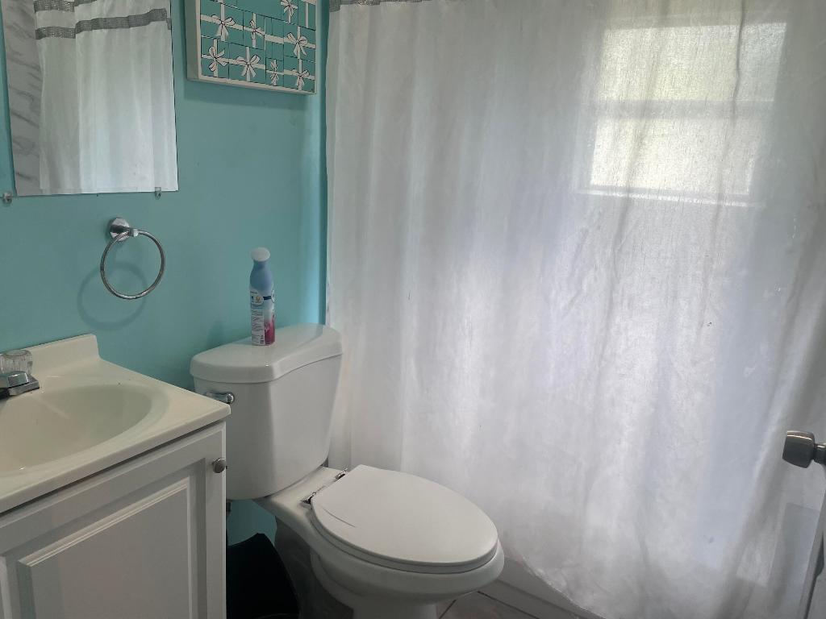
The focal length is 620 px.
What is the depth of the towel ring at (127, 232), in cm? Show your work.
Edge pixels: (123, 219), (123, 300)
Physical size ≈ 16.5 cm
Size in pixels = 300 − 219 = 81 px
Depth = focal length × physical size / size in pixels = 620 × 16.5 / 81 = 126.3 cm
